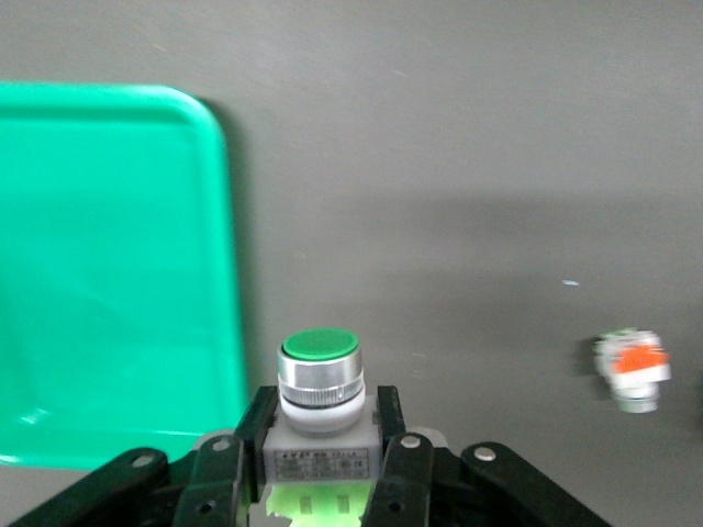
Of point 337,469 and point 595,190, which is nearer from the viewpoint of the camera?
point 337,469

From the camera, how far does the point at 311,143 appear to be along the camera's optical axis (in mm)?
311

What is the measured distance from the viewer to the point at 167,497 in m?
0.105

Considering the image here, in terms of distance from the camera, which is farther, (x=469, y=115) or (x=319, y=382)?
(x=469, y=115)

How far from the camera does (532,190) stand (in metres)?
0.313

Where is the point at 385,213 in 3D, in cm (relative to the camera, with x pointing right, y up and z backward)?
(2.3, 4.2, -32.6)

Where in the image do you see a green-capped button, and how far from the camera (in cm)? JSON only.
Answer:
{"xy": [320, 379], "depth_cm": 12.9}

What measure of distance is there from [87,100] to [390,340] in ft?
0.946

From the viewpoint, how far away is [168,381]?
0.388m

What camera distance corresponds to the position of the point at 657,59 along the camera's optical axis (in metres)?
0.280

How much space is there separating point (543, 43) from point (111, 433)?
492 millimetres

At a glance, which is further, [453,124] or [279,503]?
[453,124]

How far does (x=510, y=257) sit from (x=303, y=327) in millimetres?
178

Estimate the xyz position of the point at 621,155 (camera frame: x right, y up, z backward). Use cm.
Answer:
(19.0, 8.1, -30.1)

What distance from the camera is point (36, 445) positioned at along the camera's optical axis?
40.0cm

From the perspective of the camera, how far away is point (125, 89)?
28.7cm

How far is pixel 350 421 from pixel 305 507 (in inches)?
1.22

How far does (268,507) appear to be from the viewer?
0.135 metres
